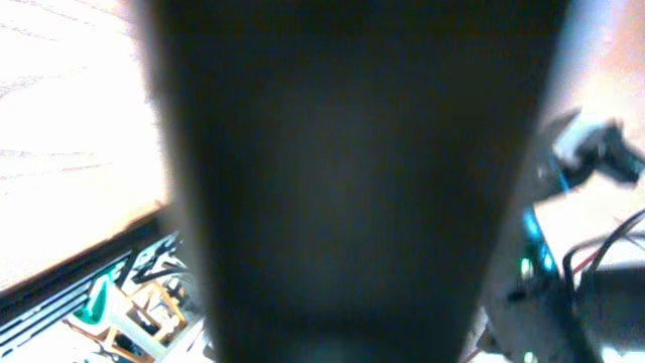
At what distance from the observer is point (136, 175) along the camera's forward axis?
0.29 meters

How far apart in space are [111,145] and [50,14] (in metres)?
0.11

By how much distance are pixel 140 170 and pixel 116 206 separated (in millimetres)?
40

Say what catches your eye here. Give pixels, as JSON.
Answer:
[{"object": "phone", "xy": [353, 170]}]

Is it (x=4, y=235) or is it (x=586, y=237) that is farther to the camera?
(x=586, y=237)

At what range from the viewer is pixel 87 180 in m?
0.24

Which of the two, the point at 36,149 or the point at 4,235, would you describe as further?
the point at 4,235

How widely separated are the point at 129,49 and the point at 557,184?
0.27 meters

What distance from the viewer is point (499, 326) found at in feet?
0.70

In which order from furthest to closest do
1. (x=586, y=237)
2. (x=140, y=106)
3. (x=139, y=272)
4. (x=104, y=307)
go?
1. (x=586, y=237)
2. (x=139, y=272)
3. (x=104, y=307)
4. (x=140, y=106)

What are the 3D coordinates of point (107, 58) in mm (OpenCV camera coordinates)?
(-124, -70, 184)

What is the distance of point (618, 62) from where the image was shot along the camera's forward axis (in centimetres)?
73.3

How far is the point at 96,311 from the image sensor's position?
0.34 m

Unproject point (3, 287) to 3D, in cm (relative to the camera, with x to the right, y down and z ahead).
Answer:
(-23.6, 7.7, 23.8)

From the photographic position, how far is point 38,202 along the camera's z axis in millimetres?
210

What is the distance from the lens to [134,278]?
376 millimetres

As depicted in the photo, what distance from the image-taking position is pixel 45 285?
0.27m

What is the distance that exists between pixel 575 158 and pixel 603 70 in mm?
749
